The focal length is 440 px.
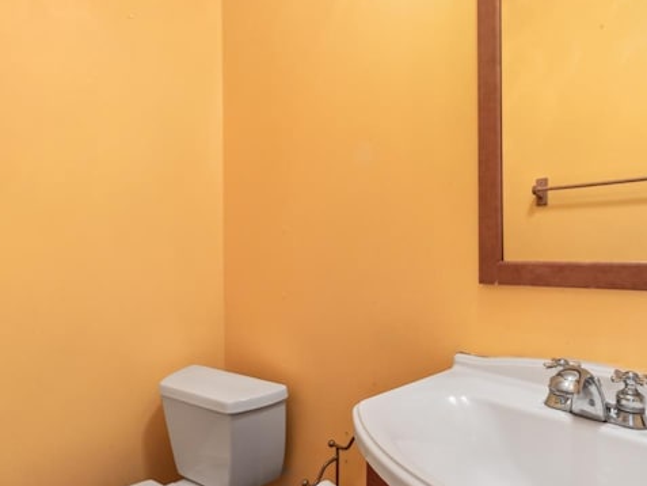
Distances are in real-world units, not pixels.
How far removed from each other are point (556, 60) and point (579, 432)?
70 centimetres

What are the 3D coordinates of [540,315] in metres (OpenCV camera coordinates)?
(0.44, 0.15, 0.85)

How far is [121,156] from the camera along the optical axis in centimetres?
153

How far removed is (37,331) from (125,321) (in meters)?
0.25

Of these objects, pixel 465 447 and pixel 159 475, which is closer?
pixel 465 447

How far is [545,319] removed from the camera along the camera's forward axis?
845 mm

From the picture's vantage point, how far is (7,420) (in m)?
1.32

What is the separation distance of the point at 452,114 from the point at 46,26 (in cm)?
126

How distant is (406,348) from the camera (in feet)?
3.54

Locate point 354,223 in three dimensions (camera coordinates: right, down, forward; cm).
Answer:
(9, -5, 122)

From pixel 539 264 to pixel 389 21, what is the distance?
0.73 meters

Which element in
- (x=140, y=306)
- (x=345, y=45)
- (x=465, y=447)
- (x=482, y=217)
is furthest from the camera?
(x=140, y=306)

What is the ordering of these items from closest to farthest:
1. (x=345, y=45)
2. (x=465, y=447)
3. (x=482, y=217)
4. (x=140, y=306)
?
(x=465, y=447) < (x=482, y=217) < (x=345, y=45) < (x=140, y=306)

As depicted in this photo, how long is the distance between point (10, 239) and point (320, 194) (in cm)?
92

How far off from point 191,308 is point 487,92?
4.17ft

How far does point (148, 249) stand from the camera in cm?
158

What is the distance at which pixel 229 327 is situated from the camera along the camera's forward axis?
173cm

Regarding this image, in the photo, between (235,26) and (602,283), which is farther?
(235,26)

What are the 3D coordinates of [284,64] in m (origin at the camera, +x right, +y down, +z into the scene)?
(-0.13, -0.59, 1.46)

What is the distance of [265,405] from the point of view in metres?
1.32

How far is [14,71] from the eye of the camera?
1342 millimetres

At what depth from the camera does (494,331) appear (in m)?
0.92

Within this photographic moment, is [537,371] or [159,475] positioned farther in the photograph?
[159,475]
